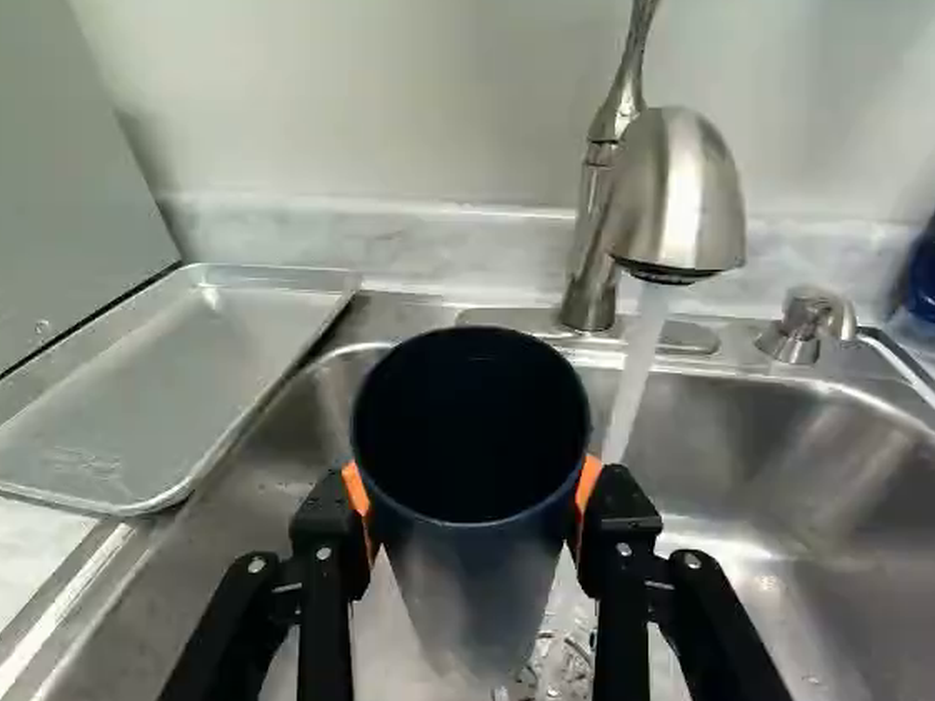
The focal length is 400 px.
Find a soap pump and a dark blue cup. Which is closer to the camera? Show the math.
Soap pump: pixel (809, 322), depth: about 35.5 cm
Dark blue cup: pixel (479, 563), depth: about 11.0 cm
Compare the depths: 11.0 < 35.5
Closer to the camera: dark blue cup
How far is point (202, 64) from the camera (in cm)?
40.4
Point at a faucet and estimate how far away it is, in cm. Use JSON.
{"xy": [680, 197], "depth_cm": 14.3}
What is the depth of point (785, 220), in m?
0.402
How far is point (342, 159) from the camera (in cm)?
44.5
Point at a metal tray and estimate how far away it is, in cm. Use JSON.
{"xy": [145, 388], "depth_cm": 35.2}
